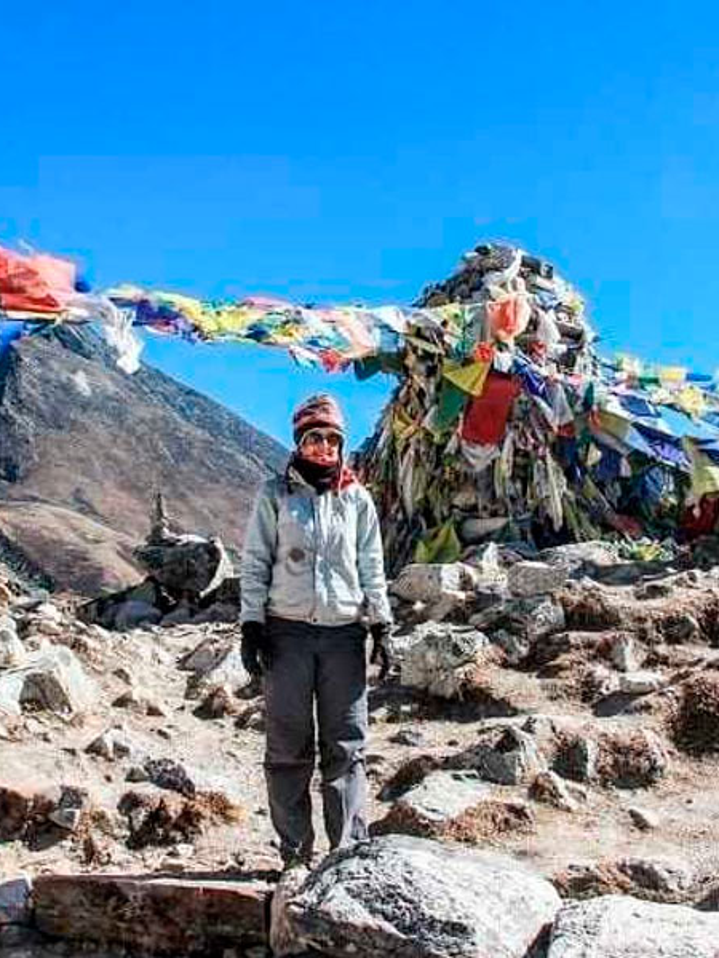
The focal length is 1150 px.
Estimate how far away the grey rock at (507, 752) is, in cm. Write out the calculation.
Edges: (468, 757), (544, 757)
Actual size ≈ 32.3 cm
Size in the image = 544 - 468 = 76 px
Distance = focal length · actual size / size in the image = 1150 · 32.3 / 76 = 488.8 cm
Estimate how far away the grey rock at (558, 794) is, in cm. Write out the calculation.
Edges: (530, 782), (587, 803)
Actual size ≈ 25.0 cm
Size in the image = √((587 - 530)² + (803 - 782)²) = 61 px
Distance = focal length · actual size / size in the image = 1150 · 25.0 / 61 = 471.3 cm
